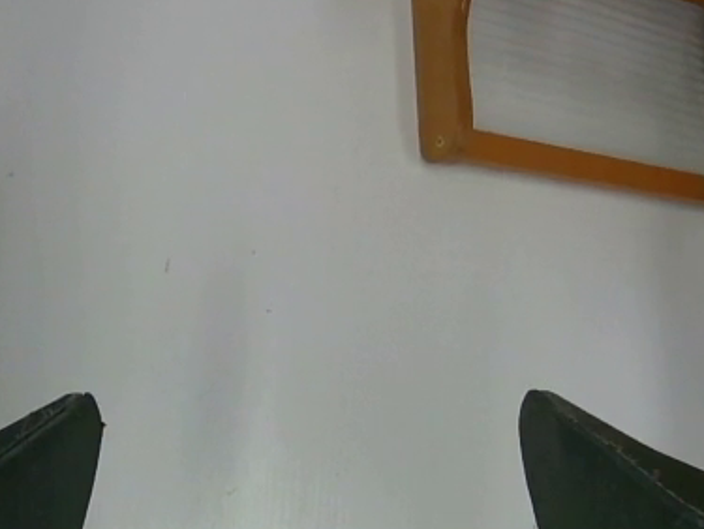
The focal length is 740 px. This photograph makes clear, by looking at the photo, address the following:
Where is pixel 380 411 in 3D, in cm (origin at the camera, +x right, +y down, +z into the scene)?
(1.5, 8.1, 40.0)

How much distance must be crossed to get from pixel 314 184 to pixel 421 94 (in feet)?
0.32

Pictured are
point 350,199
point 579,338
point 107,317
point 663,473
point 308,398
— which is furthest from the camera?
point 579,338

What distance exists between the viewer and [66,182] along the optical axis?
356 millimetres

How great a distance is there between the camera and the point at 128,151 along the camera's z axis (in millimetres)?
375

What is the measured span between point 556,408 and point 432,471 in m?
0.29

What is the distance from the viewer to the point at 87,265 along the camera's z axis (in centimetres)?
35.0

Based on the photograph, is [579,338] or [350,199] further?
[579,338]

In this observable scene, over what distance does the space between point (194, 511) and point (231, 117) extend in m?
0.21

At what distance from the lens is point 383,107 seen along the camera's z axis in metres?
0.45

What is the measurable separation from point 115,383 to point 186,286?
0.06 m

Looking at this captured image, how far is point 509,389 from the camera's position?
44.3cm

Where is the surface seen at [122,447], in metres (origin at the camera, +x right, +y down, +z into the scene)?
(-0.108, 0.086, 0.335)

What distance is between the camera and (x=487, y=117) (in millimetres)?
489

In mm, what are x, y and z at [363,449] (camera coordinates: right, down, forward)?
(6, 99, 390)

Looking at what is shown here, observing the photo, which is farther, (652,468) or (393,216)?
(393,216)

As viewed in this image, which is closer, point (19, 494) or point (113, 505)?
point (19, 494)

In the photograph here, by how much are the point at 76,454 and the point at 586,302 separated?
41.1 cm

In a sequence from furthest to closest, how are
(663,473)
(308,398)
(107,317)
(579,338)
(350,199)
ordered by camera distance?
1. (579,338)
2. (350,199)
3. (308,398)
4. (107,317)
5. (663,473)

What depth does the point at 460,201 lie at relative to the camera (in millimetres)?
462

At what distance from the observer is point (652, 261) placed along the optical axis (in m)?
0.52

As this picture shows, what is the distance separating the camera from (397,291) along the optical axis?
425 millimetres

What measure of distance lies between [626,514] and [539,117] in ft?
1.45
